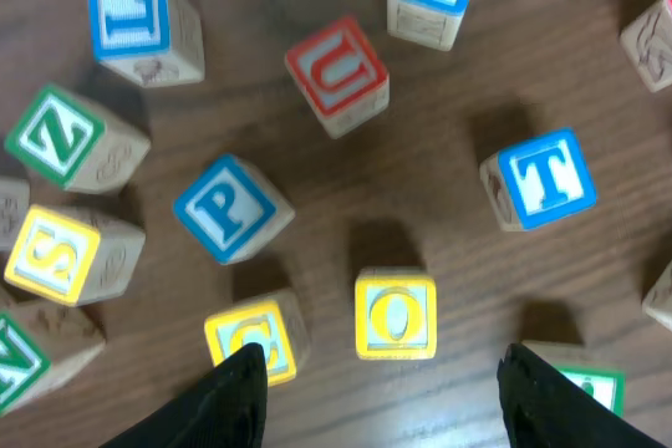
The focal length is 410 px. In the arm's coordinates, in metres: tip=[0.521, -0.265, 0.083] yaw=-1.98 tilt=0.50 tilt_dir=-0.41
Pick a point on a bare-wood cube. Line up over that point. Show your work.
Bare-wood cube: pixel (1, 191)
Where the gripper would land: (377, 322)
Gap right in the image ≈ -0.159 m
Gap up in the image ≈ 0.051 m
Image right, in the arm's axes = (cos(yaw), sin(yaw)) = (cos(-1.98), sin(-1.98)) = (-0.398, -0.917)
Image up, in the arm's axes = (-sin(yaw), cos(yaw)) = (0.917, -0.398)
Move = gap right * image right + gap up * image up = -0.159 * (-0.398, -0.917) + 0.051 * (0.917, -0.398) = (0.110, 0.126) m
Target = tip + move = (0.521, -0.265) + (0.110, 0.126) = (0.631, -0.139) m
Distance to move = sqrt(0.110^2 + 0.126^2) = 0.167 m
Lined up before moving (within 0.02 m)? 0.167 >= 0.02, so no
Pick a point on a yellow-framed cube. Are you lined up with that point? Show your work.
Yellow-framed cube: pixel (395, 291)
Where the gripper would land: (377, 322)
Gap right in the image ≈ 0.006 m
Gap up in the image ≈ 0.011 m
Image right, in the arm's axes = (cos(yaw), sin(yaw)) = (cos(-1.98), sin(-1.98)) = (-0.398, -0.917)
Image up, in the arm's axes = (-sin(yaw), cos(yaw)) = (0.917, -0.398)
Move = gap right * image right + gap up * image up = 0.006 * (-0.398, -0.917) + 0.011 * (0.917, -0.398) = (0.008, -0.010) m
Target = tip + move = (0.521, -0.265) + (0.008, -0.010) = (0.529, -0.275) m
Distance to move = sqrt(0.008^2 + (-0.010)^2) = 0.013 m
Lined up (within 0.02 m)? 0.013 < 0.02, so yes
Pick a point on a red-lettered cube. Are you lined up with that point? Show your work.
Red-lettered cube: pixel (336, 69)
Where the gripper would land: (377, 322)
Gap right in the image ≈ -0.016 m
Gap up in the image ≈ 0.094 m
Image right, in the arm's axes = (cos(yaw), sin(yaw)) = (cos(-1.98), sin(-1.98)) = (-0.398, -0.917)
Image up, in the arm's axes = (-sin(yaw), cos(yaw)) = (0.917, -0.398)
Move = gap right * image right + gap up * image up = -0.016 * (-0.398, -0.917) + 0.094 * (0.917, -0.398) = (0.093, -0.023) m
Target = tip + move = (0.521, -0.265) + (0.093, -0.023) = (0.614, -0.288) m
Distance to move = sqrt(0.093^2 + (-0.023)^2) = 0.096 m
Lined up (within 0.02 m)? 0.096 >= 0.02, so no
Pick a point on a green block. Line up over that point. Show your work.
Green block: pixel (55, 136)
Where the gripper would land: (377, 322)
Gap right in the image ≈ -0.124 m
Gap up in the image ≈ 0.069 m
Image right, in the arm's axes = (cos(yaw), sin(yaw)) = (cos(-1.98), sin(-1.98)) = (-0.398, -0.917)
Image up, in the arm's axes = (-sin(yaw), cos(yaw)) = (0.917, -0.398)
Move = gap right * image right + gap up * image up = -0.124 * (-0.398, -0.917) + 0.069 * (0.917, -0.398) = (0.113, 0.086) m
Target = tip + move = (0.521, -0.265) + (0.113, 0.086) = (0.634, -0.179) m
Distance to move = sqrt(0.113^2 + 0.086^2) = 0.142 m
Lined up before moving (within 0.02 m)? 0.142 >= 0.02, so no
